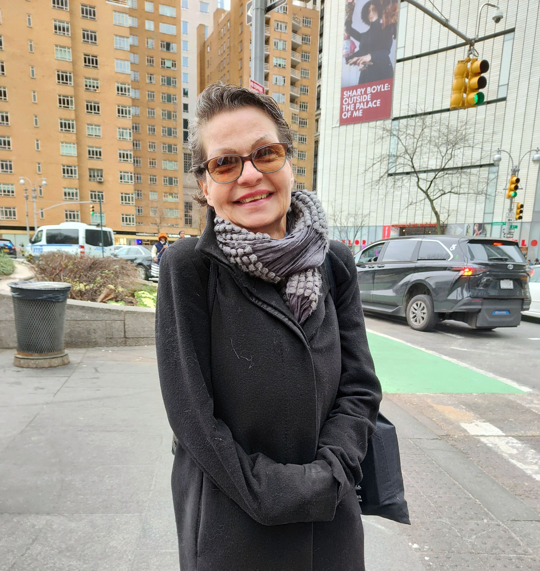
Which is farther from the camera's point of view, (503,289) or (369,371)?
(503,289)

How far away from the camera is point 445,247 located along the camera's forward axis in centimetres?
845

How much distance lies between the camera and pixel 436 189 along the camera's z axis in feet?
119

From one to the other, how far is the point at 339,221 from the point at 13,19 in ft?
161

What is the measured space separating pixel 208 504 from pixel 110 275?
726 cm

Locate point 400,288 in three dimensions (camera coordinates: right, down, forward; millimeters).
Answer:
(2999, 69, 9125)

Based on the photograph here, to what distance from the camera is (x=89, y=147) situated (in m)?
56.1

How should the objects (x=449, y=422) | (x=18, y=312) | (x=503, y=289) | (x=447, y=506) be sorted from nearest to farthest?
(x=447, y=506)
(x=449, y=422)
(x=18, y=312)
(x=503, y=289)

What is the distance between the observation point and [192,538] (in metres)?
1.18

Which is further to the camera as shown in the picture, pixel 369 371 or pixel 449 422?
pixel 449 422

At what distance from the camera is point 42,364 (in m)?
4.95

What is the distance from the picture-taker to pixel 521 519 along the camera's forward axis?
2.57 meters

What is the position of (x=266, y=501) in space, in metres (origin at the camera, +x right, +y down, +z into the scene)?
(-0.01, 0.56, 1.04)

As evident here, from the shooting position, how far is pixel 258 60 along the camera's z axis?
605 cm

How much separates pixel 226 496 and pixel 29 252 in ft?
38.8

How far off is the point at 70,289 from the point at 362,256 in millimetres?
7627

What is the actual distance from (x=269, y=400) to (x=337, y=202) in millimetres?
45559

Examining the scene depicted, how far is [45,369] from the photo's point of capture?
4.94 m

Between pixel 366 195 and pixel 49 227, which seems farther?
pixel 366 195

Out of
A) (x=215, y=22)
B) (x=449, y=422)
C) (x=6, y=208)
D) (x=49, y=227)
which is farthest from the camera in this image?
(x=215, y=22)

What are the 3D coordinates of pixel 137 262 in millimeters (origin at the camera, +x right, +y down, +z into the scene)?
(-5594, -960, 16875)

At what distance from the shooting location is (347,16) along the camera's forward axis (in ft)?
139

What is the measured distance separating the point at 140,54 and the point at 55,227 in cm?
6316
